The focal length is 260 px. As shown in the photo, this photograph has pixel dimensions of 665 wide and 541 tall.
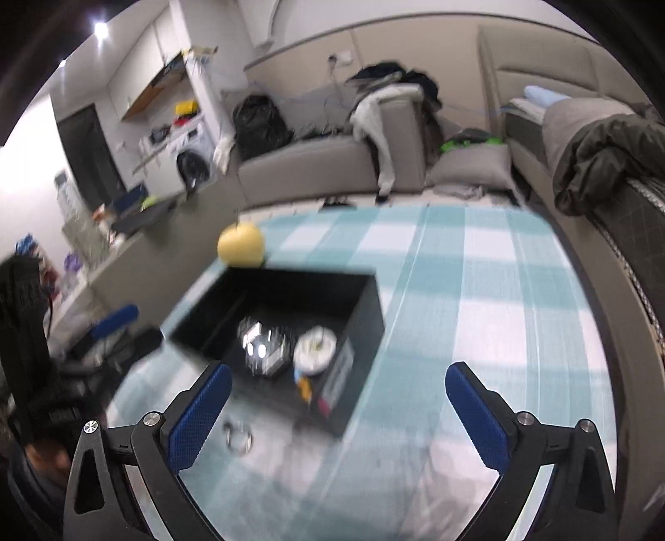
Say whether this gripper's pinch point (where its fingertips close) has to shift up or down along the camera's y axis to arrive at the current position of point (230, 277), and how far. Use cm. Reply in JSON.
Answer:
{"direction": "up", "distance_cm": 4.9}

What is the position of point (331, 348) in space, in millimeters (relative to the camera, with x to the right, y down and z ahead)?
(-8, 53, 221)

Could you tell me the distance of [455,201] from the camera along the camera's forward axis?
111.6 centimetres

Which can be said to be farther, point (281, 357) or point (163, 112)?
point (163, 112)

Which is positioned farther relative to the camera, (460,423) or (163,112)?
(163,112)

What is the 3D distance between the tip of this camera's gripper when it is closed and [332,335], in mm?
125

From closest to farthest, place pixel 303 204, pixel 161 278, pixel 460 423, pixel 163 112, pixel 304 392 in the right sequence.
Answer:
pixel 460 423, pixel 304 392, pixel 161 278, pixel 303 204, pixel 163 112

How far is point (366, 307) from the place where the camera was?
0.613ft

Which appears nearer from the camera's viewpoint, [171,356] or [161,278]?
[171,356]

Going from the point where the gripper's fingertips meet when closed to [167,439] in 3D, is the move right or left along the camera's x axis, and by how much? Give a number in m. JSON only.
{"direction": "left", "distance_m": 0.053}

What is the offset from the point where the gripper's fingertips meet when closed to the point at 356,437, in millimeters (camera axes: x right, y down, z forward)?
(12, 78, 44)

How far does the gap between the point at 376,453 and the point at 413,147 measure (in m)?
1.267

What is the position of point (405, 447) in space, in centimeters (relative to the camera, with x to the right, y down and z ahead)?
(4.8, 11.6, 15.8)

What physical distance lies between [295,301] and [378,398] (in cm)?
13.1

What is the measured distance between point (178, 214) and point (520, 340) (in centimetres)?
56.3

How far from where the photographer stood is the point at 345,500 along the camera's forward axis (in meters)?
0.136

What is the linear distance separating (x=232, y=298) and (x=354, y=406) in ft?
0.592

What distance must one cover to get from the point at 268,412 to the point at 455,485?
16.6 centimetres

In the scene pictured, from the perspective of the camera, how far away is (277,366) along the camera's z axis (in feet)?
0.724

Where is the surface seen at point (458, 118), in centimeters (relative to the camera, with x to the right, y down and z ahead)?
(80.2, -115.1, 132.6)

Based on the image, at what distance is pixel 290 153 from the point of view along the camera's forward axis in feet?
4.244

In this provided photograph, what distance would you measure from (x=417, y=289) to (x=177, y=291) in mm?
431

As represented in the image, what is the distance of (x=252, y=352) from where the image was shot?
0.763 feet

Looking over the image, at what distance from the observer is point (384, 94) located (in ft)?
3.069

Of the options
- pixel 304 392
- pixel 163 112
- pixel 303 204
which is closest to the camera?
pixel 304 392

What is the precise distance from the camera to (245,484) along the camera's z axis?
0.154 meters

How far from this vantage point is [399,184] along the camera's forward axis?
1.204m
